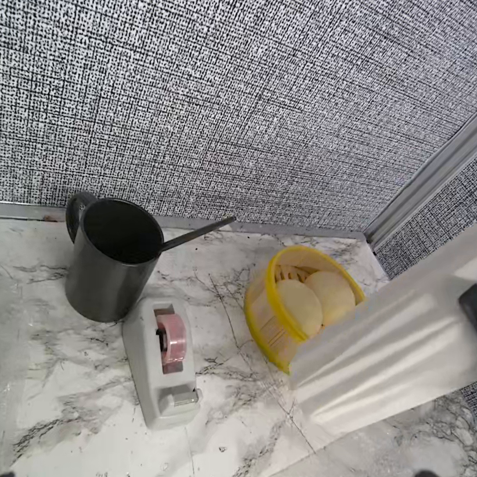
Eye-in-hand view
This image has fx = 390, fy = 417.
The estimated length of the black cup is 11.6 centimeters.
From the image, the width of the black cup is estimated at 8.2 centimeters.
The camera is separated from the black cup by 39.9 centimeters.
